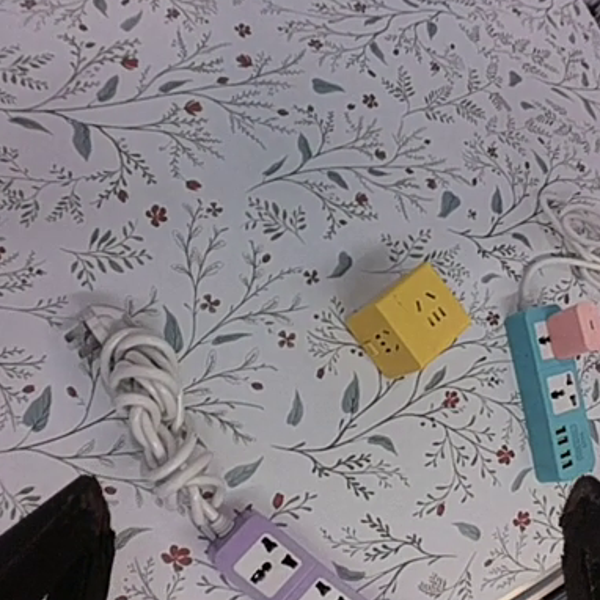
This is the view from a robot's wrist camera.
If a loop walks image rows from top to bottom, which of the pink plug or the purple power strip at (256, 556) does it hit last? -> The purple power strip.
If something struck the pink plug on its right as seen in the photo, would the pink plug move toward the edge or the middle of the frame? -> The middle.
If the box drawn around the purple power strip at (256, 556) is expanded until it covers the pink plug too, which vertical edge of the box stays where it was, the right or left one? -> Left.
Taking x to grow rightward, would the offset dx = x_object - x_centre for the teal power strip at (556, 421) be negative or positive? -> Positive.
Which thirds line could the teal power strip at (556, 421) reach without crossing the centre of the frame: left or right? -> Right.
